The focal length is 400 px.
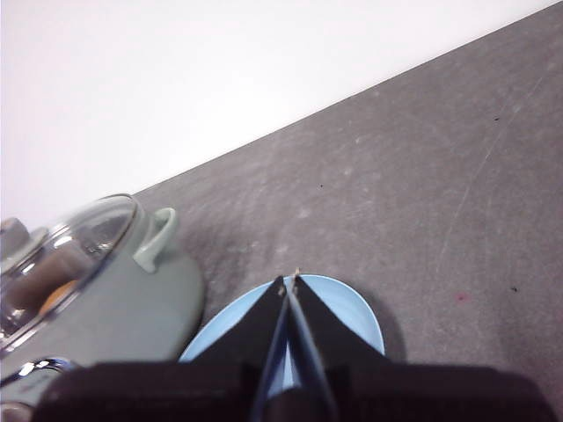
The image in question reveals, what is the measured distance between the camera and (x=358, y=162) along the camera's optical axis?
54.6 centimetres

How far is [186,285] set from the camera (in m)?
0.408

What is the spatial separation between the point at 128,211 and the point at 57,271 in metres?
0.130

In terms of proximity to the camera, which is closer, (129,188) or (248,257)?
(248,257)

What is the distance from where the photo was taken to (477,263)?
324 millimetres

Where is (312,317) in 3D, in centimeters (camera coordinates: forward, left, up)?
(9.8, -0.6, -2.7)

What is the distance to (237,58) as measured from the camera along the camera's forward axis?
747 mm

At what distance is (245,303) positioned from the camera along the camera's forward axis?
39.7 centimetres

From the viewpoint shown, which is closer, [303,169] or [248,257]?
[248,257]

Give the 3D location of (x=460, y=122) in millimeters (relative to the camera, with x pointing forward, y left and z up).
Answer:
(496, -214, 109)

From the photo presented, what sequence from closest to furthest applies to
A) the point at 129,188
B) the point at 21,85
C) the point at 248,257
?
the point at 248,257 < the point at 21,85 < the point at 129,188

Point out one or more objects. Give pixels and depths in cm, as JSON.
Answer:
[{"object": "steamer", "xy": [114, 300], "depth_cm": 34.0}, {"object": "plate", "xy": [347, 312], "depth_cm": 33.9}]

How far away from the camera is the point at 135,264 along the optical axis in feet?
1.180

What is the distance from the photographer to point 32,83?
2.689 ft

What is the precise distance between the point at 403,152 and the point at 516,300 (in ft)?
0.866

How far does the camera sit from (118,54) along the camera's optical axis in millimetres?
766

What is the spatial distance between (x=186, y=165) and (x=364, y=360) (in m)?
0.869

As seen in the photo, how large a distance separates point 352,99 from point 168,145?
1.351ft
